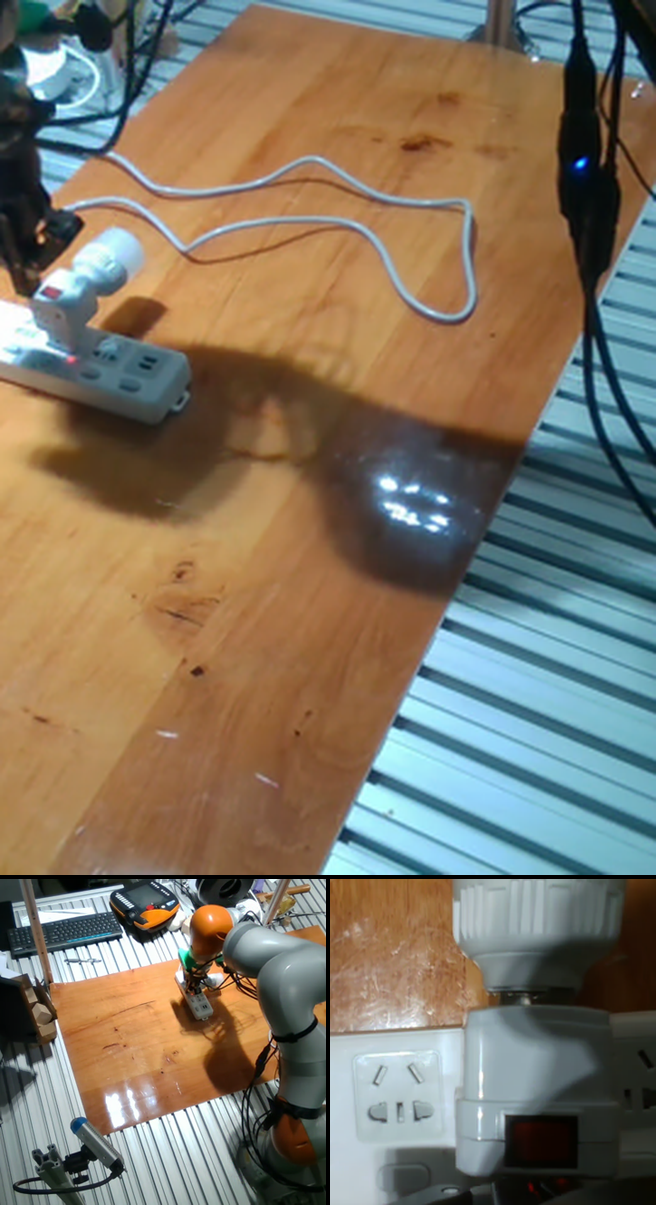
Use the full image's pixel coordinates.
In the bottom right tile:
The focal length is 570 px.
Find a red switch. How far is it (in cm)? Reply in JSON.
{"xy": [536, 1142], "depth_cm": 14.9}
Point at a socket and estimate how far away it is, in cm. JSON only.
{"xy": [400, 1093], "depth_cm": 21.8}
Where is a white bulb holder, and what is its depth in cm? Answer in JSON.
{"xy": [536, 1103], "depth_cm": 15.0}
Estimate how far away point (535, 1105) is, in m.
0.149
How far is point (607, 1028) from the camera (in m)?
0.152
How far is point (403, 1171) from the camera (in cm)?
21.7
